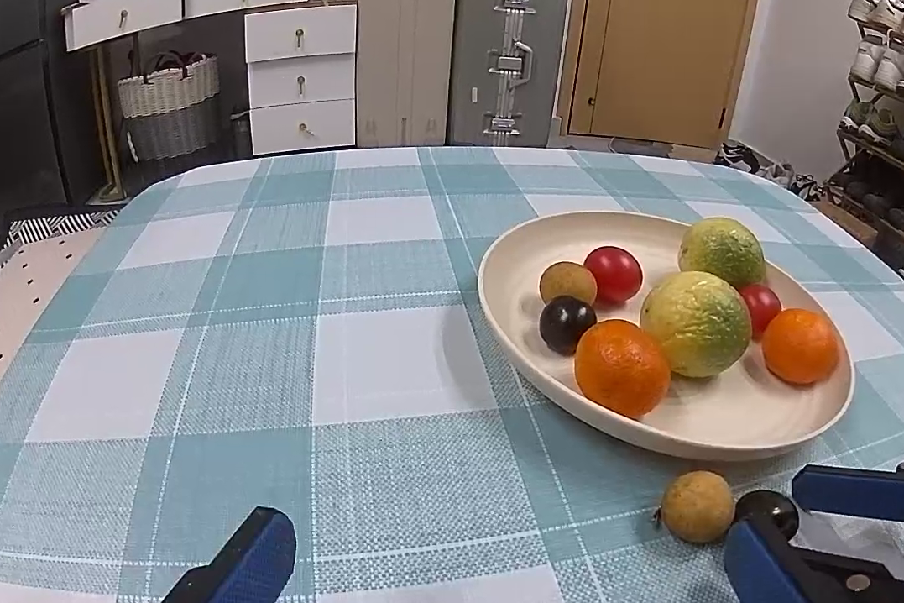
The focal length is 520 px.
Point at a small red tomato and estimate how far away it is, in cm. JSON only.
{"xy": [613, 267], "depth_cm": 30.1}
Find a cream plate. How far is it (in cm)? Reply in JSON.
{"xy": [739, 415], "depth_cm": 25.4}
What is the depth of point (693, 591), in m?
0.179
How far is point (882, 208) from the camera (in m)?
1.490
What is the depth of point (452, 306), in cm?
30.6
